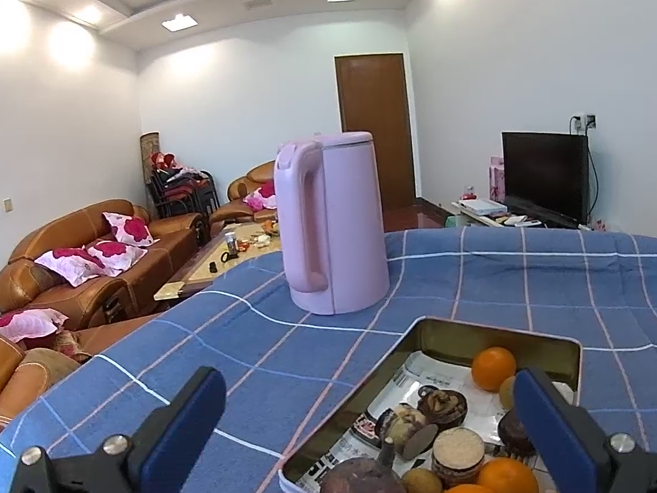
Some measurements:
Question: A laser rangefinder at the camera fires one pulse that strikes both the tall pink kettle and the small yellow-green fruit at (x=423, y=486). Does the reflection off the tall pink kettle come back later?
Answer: Yes

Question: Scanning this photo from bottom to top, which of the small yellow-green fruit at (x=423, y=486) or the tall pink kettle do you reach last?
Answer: The tall pink kettle

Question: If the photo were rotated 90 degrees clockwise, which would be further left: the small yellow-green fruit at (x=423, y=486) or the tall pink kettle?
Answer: The small yellow-green fruit

